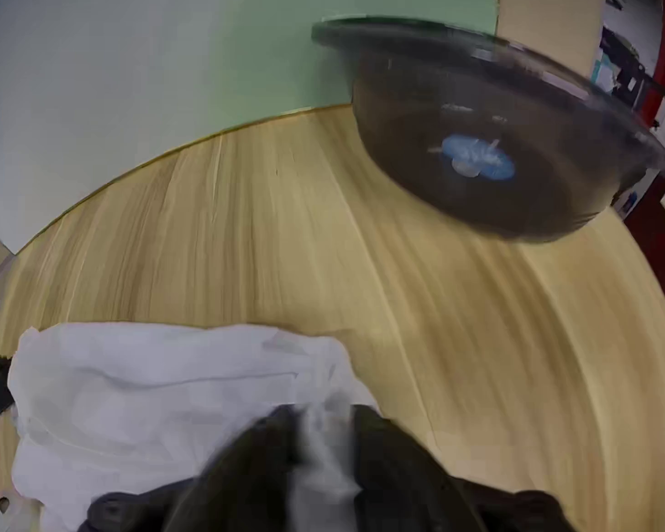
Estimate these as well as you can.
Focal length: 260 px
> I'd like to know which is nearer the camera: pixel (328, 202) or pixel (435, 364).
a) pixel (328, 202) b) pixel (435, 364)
b)
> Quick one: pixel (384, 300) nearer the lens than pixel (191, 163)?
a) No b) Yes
b)
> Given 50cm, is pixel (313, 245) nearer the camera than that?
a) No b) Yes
b)
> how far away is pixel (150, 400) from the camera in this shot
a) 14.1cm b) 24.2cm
a)
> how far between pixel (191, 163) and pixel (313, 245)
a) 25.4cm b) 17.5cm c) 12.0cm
a)
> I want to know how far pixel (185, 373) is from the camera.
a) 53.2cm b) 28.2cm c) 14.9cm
c)
